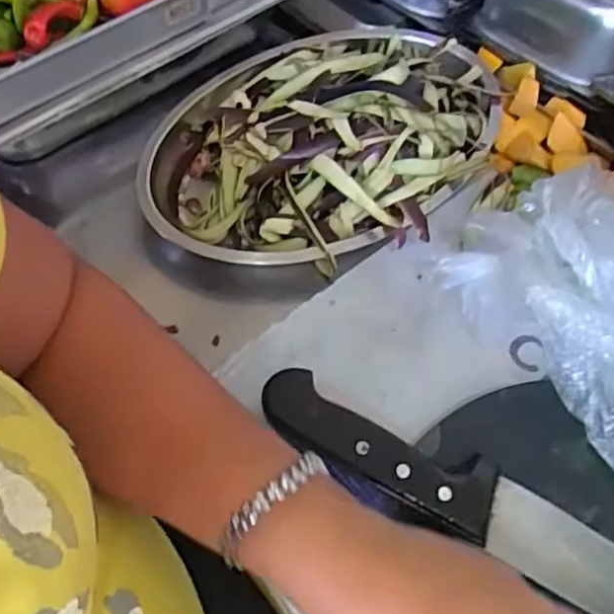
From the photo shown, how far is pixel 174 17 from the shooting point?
45.8cm

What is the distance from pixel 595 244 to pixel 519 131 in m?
0.194

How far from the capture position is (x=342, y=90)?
0.450 m

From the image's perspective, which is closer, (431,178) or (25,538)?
(25,538)

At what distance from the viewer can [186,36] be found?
0.484 meters

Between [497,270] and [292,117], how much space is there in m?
0.177

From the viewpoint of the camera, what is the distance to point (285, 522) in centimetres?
26.8

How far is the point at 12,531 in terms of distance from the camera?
0.535 feet

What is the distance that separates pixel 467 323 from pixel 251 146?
199 mm

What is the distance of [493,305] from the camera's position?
43.3 centimetres

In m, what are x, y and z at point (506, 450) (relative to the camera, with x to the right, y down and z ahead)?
(0.119, 0.085, 0.388)

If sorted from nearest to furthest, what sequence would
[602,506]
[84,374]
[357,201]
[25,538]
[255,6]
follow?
[25,538] < [84,374] < [602,506] < [357,201] < [255,6]

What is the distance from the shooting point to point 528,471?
1.263 feet

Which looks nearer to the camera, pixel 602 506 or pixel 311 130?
pixel 602 506

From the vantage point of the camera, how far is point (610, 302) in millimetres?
374

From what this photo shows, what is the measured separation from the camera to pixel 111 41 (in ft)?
1.421

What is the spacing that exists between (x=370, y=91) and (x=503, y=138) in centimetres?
15.6

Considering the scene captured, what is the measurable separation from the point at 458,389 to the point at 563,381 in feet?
0.236

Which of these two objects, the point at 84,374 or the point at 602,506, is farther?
the point at 602,506

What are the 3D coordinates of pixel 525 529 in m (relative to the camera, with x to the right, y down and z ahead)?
(0.120, 0.122, 0.360)

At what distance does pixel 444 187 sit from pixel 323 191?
93mm

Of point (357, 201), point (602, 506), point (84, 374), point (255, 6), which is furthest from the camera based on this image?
point (255, 6)

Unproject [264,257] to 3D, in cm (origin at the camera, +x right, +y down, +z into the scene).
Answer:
(-2.9, -3.5, 43.0)
